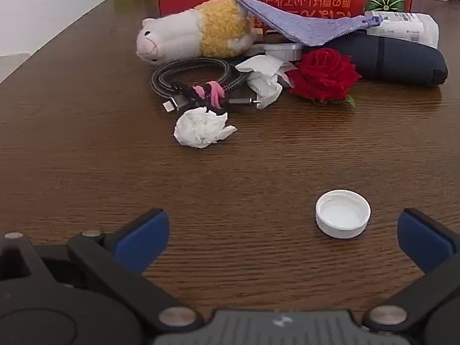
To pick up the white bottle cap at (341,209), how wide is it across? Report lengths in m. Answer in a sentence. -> A grasp on the white bottle cap at (341,209) requires a jaw opening of about 0.030 meters.
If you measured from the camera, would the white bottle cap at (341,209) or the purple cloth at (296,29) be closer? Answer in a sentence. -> For the white bottle cap at (341,209) versus the purple cloth at (296,29), closer to the camera is the white bottle cap.
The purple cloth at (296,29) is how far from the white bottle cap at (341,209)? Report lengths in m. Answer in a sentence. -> Measured point to point, the white bottle cap at (341,209) and the purple cloth at (296,29) are 0.180 meters apart.
